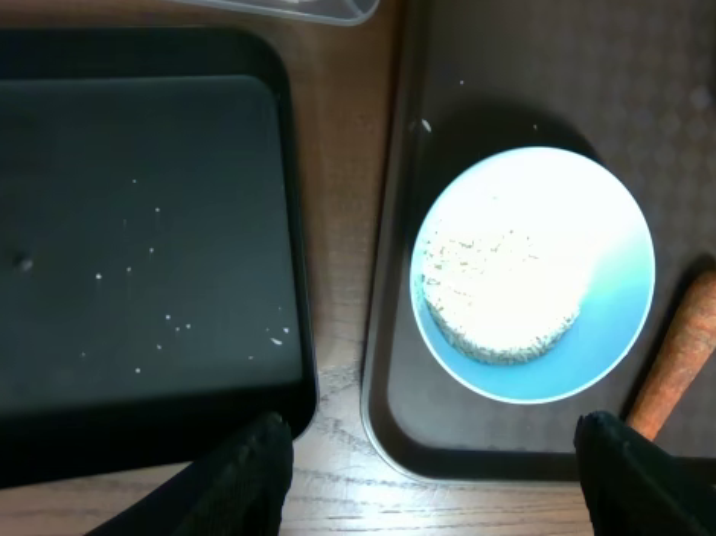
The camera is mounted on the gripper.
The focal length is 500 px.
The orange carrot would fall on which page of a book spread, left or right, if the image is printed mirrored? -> left
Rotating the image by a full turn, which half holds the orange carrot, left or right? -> right
